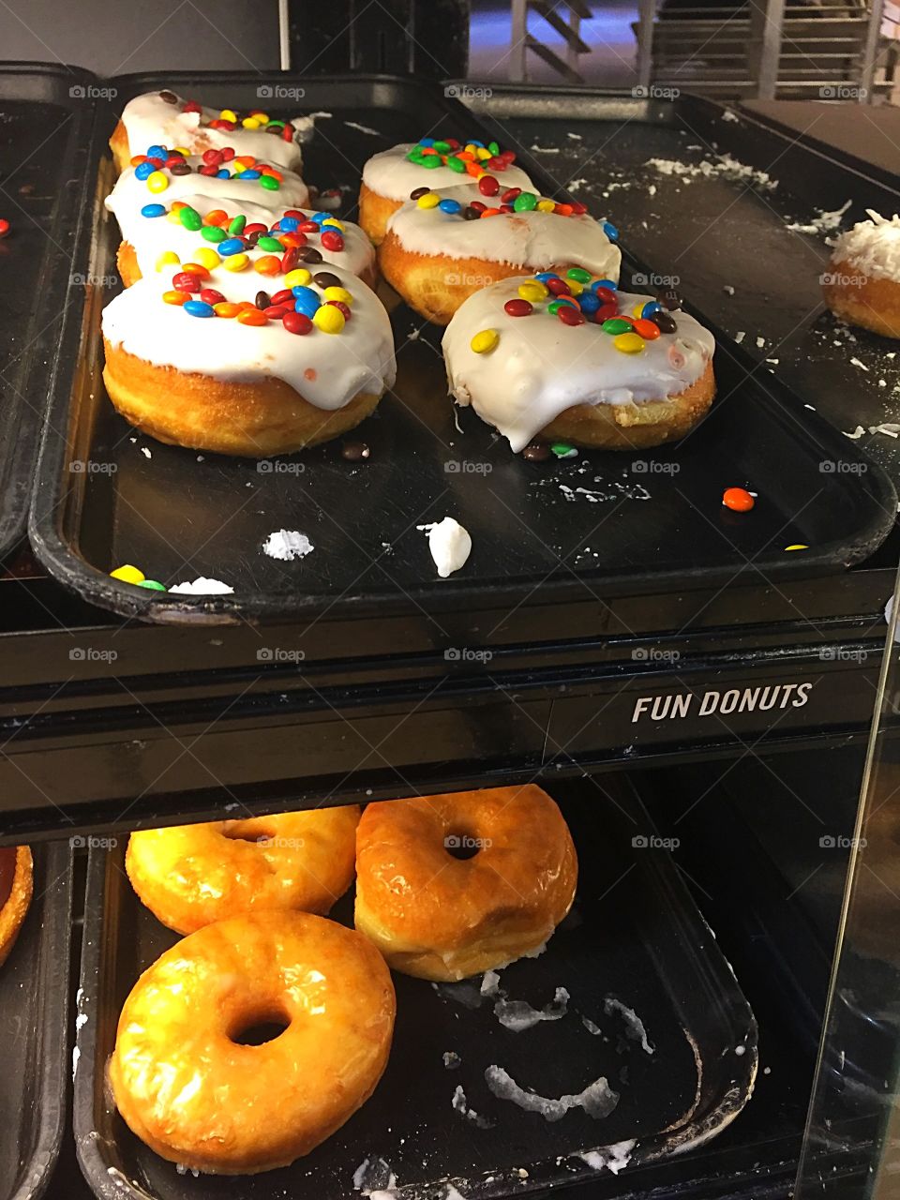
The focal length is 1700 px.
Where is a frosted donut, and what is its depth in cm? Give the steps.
Pixel: (247, 356)
Endpoints: (106, 356), (391, 356)
Size in the image = 391 - 106 = 285 px
Real size ≈ 9.2 cm
Distance = focal length · real size / size in the image = 1700 · 9.2 / 285 = 54.9 cm
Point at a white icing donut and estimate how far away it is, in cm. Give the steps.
Pixel: (257, 346)
Endpoints: (103, 320), (394, 363)
Size in the image = √((394 - 103)² + (363 - 320)²) = 294 px
Real size ≈ 9.4 cm
Distance = focal length · real size / size in the image = 1700 · 9.4 / 294 = 54.4 cm
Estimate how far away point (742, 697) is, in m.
0.484
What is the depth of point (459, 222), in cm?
65.0
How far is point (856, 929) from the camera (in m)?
0.423
